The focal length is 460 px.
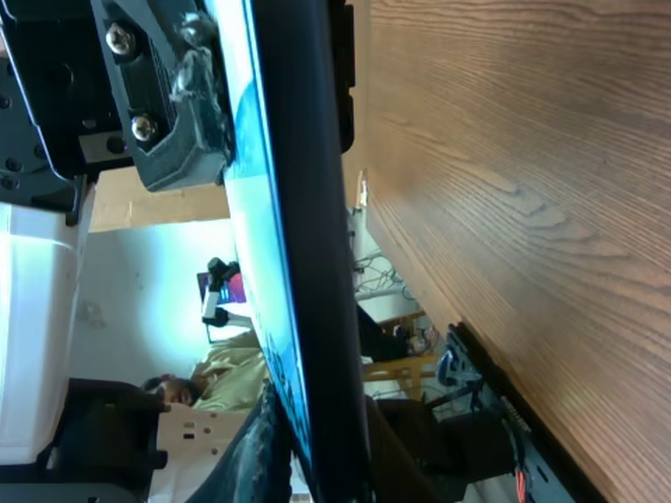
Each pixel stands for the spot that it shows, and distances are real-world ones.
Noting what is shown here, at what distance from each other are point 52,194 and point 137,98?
130 millimetres

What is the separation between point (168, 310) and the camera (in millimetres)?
3797

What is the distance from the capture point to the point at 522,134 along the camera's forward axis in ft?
1.369

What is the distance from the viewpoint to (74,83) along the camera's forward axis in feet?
0.425

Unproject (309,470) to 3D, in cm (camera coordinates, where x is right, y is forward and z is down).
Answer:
(-0.4, 6.9, 3.3)

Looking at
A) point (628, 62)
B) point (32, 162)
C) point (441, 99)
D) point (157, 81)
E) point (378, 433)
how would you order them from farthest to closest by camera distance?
1. point (441, 99)
2. point (628, 62)
3. point (32, 162)
4. point (157, 81)
5. point (378, 433)

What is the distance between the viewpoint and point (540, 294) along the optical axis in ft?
1.377

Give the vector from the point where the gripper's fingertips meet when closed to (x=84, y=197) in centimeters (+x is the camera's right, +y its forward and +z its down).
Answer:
(-12.2, 12.6, -6.1)

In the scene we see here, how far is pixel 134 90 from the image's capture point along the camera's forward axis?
0.113 m

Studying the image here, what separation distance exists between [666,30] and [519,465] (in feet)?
1.241

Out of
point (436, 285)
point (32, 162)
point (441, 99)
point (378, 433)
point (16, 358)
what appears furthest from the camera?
point (436, 285)

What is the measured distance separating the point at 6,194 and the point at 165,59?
0.183m

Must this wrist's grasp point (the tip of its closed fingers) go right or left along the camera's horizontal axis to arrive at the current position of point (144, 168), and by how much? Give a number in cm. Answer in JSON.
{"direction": "left", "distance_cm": 5.0}

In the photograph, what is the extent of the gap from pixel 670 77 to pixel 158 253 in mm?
3766

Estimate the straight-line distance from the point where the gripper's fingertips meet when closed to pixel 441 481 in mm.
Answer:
361

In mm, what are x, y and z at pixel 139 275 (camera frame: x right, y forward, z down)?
(-1612, 3700, 200)

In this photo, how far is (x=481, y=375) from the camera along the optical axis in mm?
500

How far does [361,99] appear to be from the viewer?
2.744 ft

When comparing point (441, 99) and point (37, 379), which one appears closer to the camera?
point (37, 379)

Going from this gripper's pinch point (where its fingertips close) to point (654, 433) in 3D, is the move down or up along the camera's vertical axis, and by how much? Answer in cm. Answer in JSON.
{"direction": "down", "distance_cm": 9.3}

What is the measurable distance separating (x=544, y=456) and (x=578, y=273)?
0.563ft

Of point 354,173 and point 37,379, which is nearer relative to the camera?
point 37,379

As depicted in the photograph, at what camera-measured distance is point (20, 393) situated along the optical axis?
26.2cm

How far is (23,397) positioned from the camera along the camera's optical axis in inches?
10.39

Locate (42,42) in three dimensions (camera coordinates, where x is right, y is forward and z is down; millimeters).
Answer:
(-80, 122, -57)

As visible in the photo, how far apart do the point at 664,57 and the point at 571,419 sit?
0.957 feet

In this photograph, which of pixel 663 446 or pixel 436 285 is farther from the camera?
pixel 436 285
